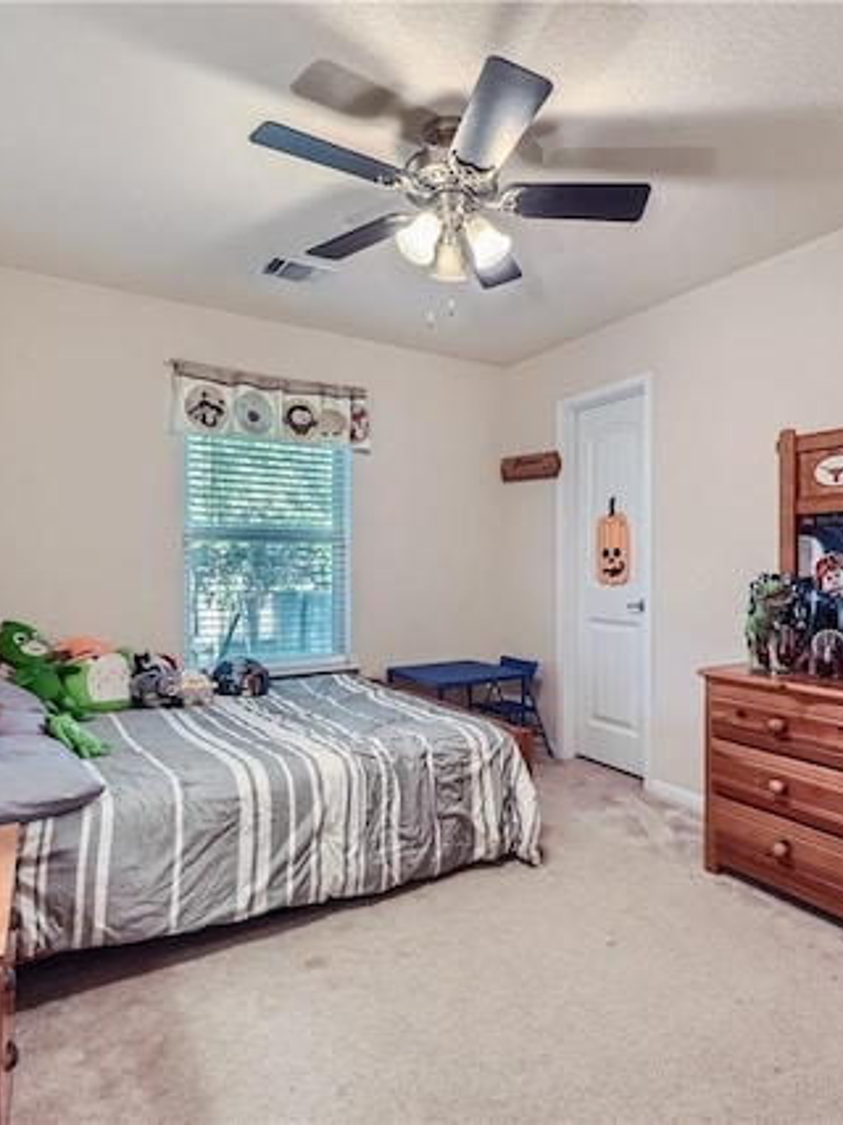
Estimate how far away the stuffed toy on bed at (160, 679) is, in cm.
336.8
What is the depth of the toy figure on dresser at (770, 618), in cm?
269.5
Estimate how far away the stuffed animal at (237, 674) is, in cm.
361.6
